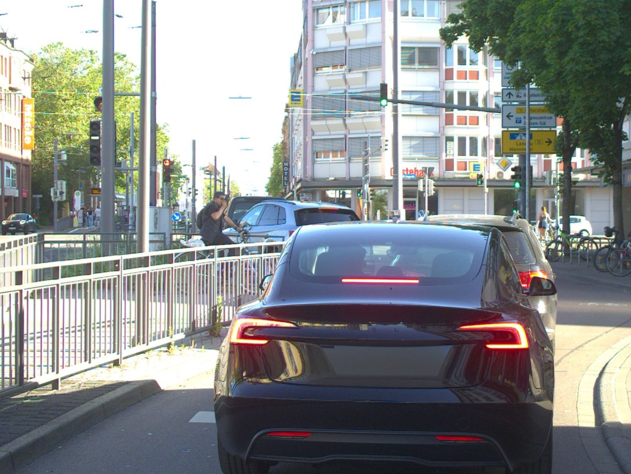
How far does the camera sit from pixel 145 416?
1011 cm

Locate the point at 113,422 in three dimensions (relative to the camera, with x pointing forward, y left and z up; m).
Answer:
(9.70, 1.42, -1.29)

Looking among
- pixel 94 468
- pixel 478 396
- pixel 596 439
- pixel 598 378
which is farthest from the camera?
pixel 598 378

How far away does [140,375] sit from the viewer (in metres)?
11.4

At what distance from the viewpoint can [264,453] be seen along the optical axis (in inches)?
277

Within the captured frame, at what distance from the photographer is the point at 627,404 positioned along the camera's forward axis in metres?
10.8

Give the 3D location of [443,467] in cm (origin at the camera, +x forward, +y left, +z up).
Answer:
(673, -62, -111)

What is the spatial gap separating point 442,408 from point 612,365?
23.7ft

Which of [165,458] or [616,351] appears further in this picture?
[616,351]

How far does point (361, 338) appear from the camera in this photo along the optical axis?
6.85 m

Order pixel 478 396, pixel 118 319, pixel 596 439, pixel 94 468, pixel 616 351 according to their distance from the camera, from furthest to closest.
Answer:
pixel 616 351 > pixel 118 319 > pixel 596 439 > pixel 94 468 > pixel 478 396

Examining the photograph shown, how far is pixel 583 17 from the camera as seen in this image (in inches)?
1109

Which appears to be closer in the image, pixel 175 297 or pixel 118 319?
pixel 118 319

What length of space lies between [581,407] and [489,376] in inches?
157

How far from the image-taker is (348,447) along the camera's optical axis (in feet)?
22.4

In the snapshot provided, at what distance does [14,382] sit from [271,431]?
10.6 ft

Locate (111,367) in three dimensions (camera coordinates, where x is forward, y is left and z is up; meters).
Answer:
(11.73, 1.73, -1.09)

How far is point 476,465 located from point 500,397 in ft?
1.26

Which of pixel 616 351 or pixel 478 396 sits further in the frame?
pixel 616 351

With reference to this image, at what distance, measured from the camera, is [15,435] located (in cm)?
851

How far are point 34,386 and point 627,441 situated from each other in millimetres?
4087

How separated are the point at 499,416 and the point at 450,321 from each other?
0.53m

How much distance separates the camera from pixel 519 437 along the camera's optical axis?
271 inches
